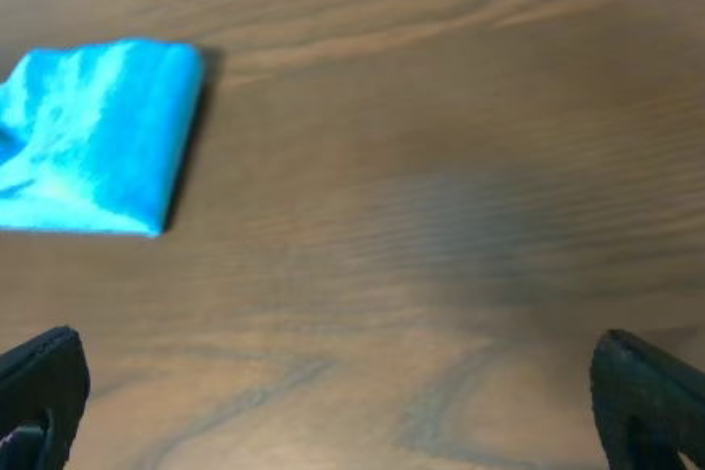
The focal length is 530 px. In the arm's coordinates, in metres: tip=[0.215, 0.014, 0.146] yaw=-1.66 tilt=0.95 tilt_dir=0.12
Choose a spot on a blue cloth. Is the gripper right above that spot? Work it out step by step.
Blue cloth: pixel (62, 162)
Where the gripper would land: (431, 419)
Error right in the image ≈ -0.186 m
Error up in the image ≈ 0.128 m
Image right, in the arm's axes = (cos(yaw), sin(yaw)) = (cos(-1.66), sin(-1.66)) = (-0.089, -0.996)
Image up, in the arm's axes = (-sin(yaw), cos(yaw)) = (0.996, -0.089)
Move = error right × image right + error up × image up = -0.186 × (-0.089, -0.996) + 0.128 × (0.996, -0.089) = (0.144, 0.174) m
Goal = tip + move = (0.215, 0.014) + (0.144, 0.174) = (0.359, 0.188) m
Length of the move = √(0.144² + 0.174²) = 0.226 m
Lined up (within 0.02 m)? 0.226 ≥ 0.02, so no
